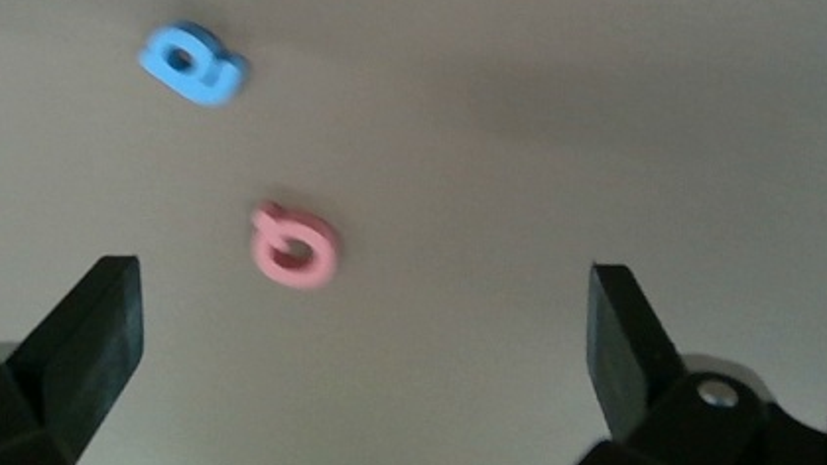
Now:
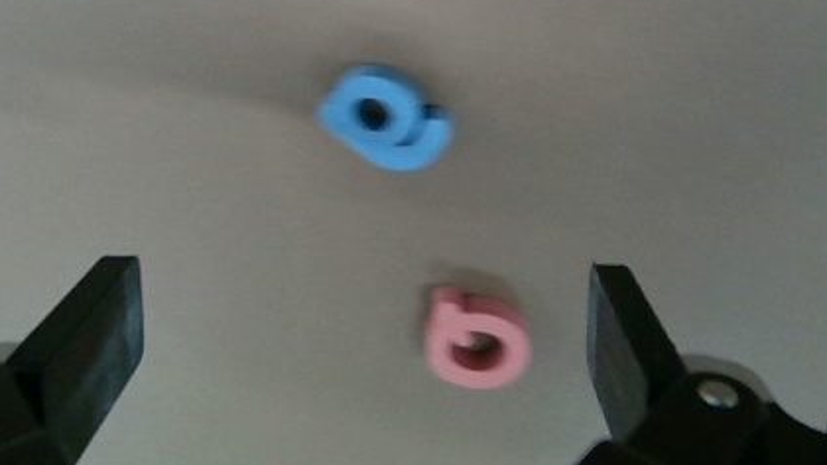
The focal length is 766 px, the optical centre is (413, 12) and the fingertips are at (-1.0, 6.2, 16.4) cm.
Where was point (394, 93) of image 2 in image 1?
[195, 44]
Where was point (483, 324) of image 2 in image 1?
[294, 231]
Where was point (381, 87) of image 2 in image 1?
[185, 39]
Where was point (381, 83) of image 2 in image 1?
[185, 36]
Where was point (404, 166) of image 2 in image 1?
[208, 101]
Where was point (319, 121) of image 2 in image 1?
[142, 63]
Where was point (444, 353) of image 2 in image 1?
[266, 256]
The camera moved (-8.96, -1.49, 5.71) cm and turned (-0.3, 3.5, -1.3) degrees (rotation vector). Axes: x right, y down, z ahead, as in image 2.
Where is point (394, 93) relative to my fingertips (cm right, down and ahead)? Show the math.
In image 1: (195, 44)
Lens distortion: small
Without the rotation = (195, 44) rotated by (0.3, -3.5, 1.3) degrees = (143, 35)
Disparity in x = 143 - 394 = -251 px
Pixels from centre = 143 - 413 = -270 px
Depth = (focal length × move right - pixels from centre × move ahead) / disparity = (766 × (-8.96) - (-270) × 5.71) / (-251) = (-6863.36 - (-1541.7)) / (-251) = -5321.66 / (-251) = 21.2 cm
Right of the camera = (x - centre x) × depth / focal length = (394 - 413) × 21.2 / 766 = -0.5 cm
Down from the camera = (y - centre y) × depth / focal length = (93 - 12) × 21.2 / 766 = 2.2 cm
Offset = (right, down, depth) - fingertips = (-0.5, 2.2, 21.2) - (-1.0, 6.2, 16.4) = (0.5, -4.0, 4.8) cm
Between the fingers? no
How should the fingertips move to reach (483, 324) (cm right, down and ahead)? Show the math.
In image 1: (294, 231)
Lens distortion: small
Without the rotation = (294, 231) rotated by (0.3, -3.5, 1.3) degrees = (241, 226)
Disparity in x = 241 - 483 = -242 px
Pixels from centre = 241 - 413 = -172 px
Depth = (focal length × move right - pixels from centre × move ahead) / disparity = (766 × (-8.96) - (-172) × 5.71) / (-242) = (-6863.36 - (-982.12)) / (-242) = -5881.24 / (-242) = 24.3 cm
Right of the camera = (x - centre x) × depth / focal length = (483 - 413) × 24.3 / 766 = 2.2 cm
Down from the camera = (y - centre y) × depth / focal length = (324 - 12) × 24.3 / 766 = 9.9 cm
Offset = (right, down, depth) - fingertips = (2.2, 9.9, 24.3) - (-1.0, 6.2, 16.4) = (3.2, 3.7, 7.9) cm
Between the fingers? no
